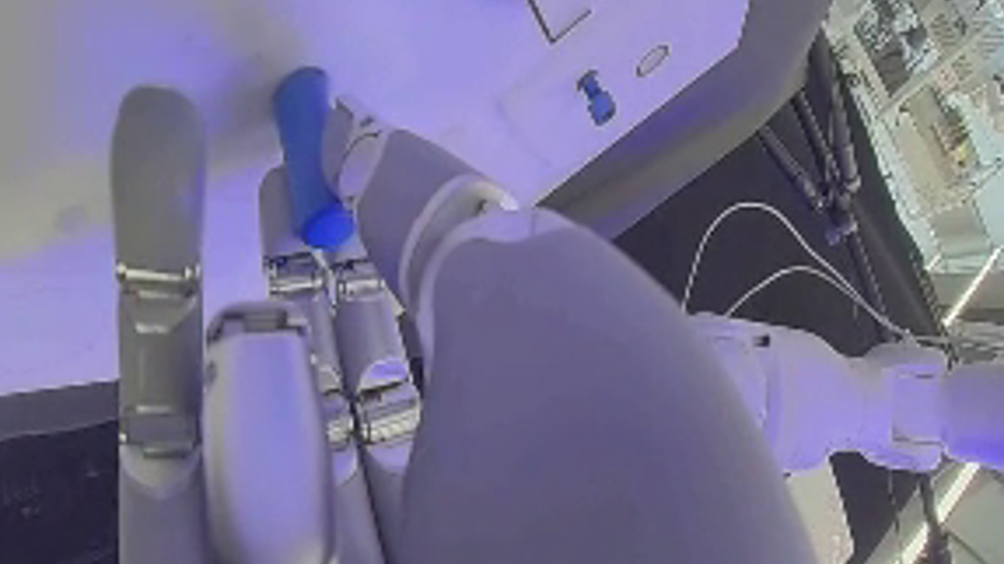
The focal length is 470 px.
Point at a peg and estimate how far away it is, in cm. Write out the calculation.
Location: (306, 113)
Edge pixels: (294, 73), (328, 252)
Apparent size = √((328 − 294)² + (252 − 73)²) = 182 px
Physical size ≈ 4.7 cm
Depth = focal length × physical size / apparent size = 470 × 4.7 / 182 = 12.1 cm
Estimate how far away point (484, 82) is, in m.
0.189
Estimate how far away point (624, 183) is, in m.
0.473
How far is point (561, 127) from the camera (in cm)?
26.6
